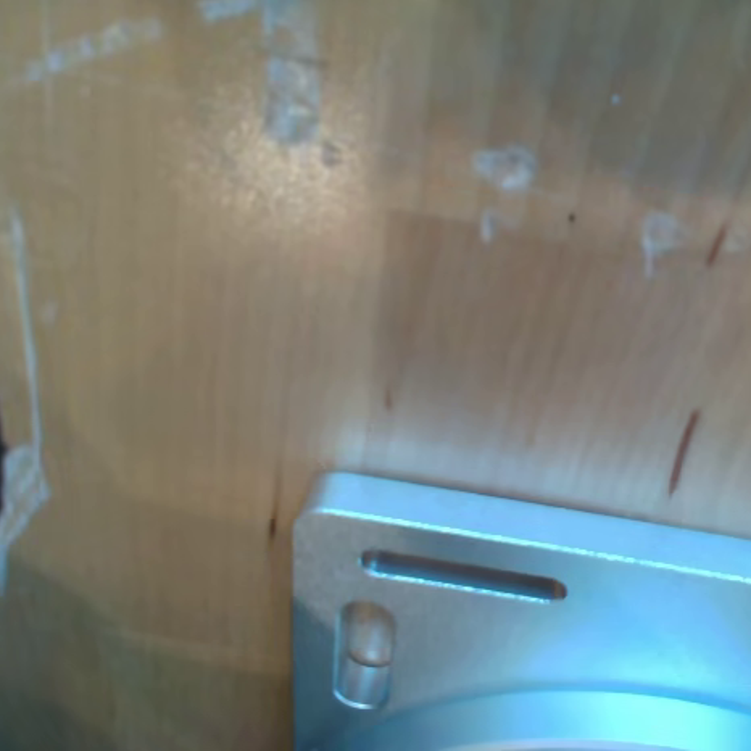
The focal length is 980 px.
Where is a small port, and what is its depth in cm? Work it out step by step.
Pixel: (382, 564)
Opposite edges: (361, 560), (566, 593)
Size in pixels = sqrt((566 - 361)^2 + (593 - 560)^2) = 208 px
Physical size: about 3.3 cm
Depth = focal length * physical size / size in pixels = 980 * 3.3 / 208 = 15.5 cm
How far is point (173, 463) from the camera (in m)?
0.15
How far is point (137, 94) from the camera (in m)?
0.12
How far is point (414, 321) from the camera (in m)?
0.13
